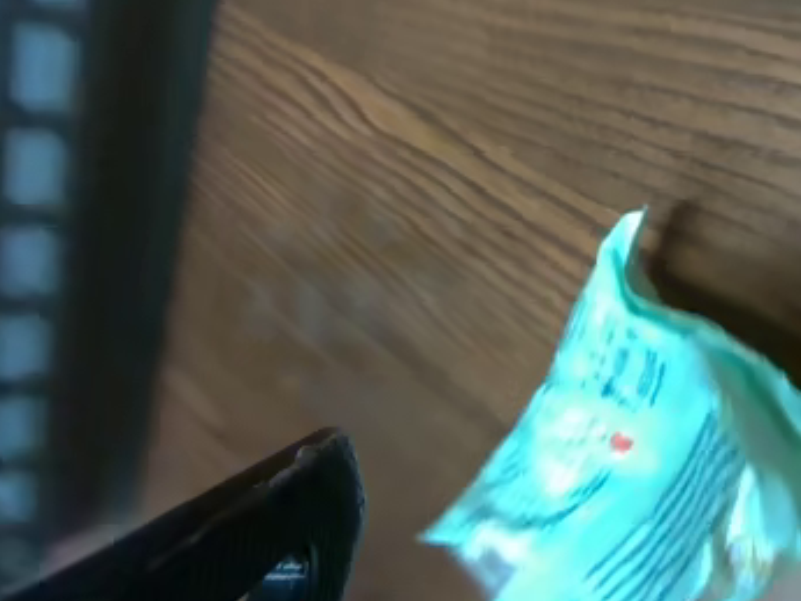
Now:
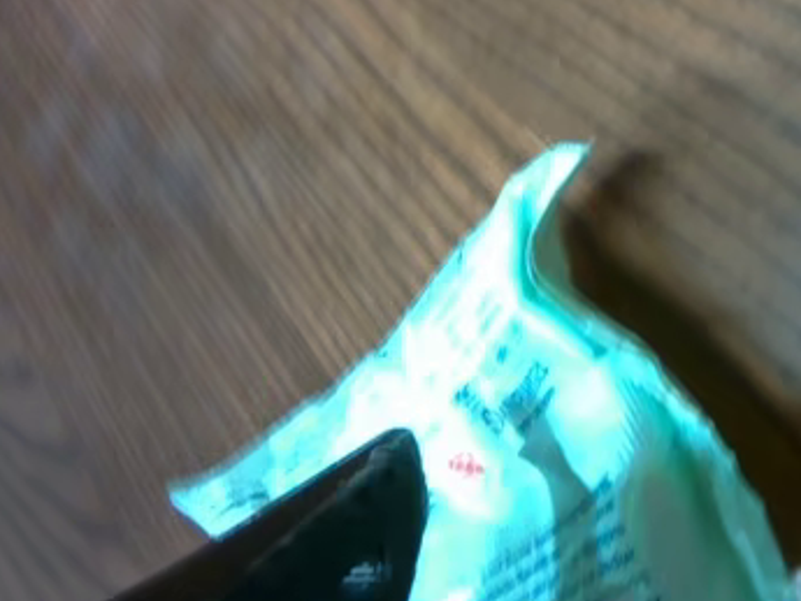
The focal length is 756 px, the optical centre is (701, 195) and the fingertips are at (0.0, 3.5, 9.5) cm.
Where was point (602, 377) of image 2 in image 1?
[691, 348]
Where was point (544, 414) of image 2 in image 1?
[662, 385]
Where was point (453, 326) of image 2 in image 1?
[589, 344]
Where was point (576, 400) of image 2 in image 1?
[679, 368]
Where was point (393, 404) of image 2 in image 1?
[562, 412]
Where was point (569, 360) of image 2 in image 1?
[668, 343]
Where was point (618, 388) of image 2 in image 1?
[702, 353]
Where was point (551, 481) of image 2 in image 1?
[676, 435]
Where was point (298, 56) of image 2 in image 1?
[431, 198]
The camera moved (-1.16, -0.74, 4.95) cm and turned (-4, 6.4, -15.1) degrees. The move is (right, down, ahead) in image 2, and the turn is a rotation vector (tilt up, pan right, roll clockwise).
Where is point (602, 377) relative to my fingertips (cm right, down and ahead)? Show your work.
Same point in image 1: (691, 348)
Lens distortion: small
Without the rotation = (691, 348) rotated by (4, -6.4, 15.1) degrees = (575, 277)
Shift in y = 277 - 377 = -100 px
Pixels from centre = 277 - 195 = 82 px
Depth = (focal length * move down - pixels from centre * move ahead) / shift = (756 * (-0.74) - 82 * 4.95) / (-100) = (-559.44 - 405.9) / (-100) = -965.34 / (-100) = 9.7 cm
Right of the camera = (x - centre x) * depth / focal length = (602 - 701) * 9.7 / 756 = -1.3 cm
Down from the camera = (y - centre y) * depth / focal length = (377 - 195) * 9.7 / 756 = 2.3 cm
From the fingertips = (right, down, depth) - fingertips = (-1.3, 2.3, 9.7) - (0.0, 3.5, 9.5) = (-1.3, -1.2, 0.2) cm
Between the fingers? maybe
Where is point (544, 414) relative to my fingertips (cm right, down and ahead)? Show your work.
Same point in image 1: (662, 385)
Lens distortion: small
Without the rotation = (662, 385) rotated by (4, -6.4, 15.1) degrees = (537, 305)
Shift in y = 305 - 414 = -109 px
Pixels from centre = 305 - 195 = 110 px
Depth = (focal length * move down - pixels from centre * move ahead) / shift = (756 * (-0.74) - 110 * 4.95) / (-109) = (-559.44 - 544.5) / (-109) = -1103.94 / (-109) = 10.1 cm
Right of the camera = (x - centre x) * depth / focal length = (544 - 701) * 10.1 / 756 = -2.1 cm
Down from the camera = (y - centre y) * depth / focal length = (414 - 195) * 10.1 / 756 = 2.9 cm
From the fingertips = (right, down, depth) - fingertips = (-2.1, 2.9, 10.1) - (0.0, 3.5, 9.5) = (-2.1, -0.6, 0.6) cm
Between the fingers? maybe
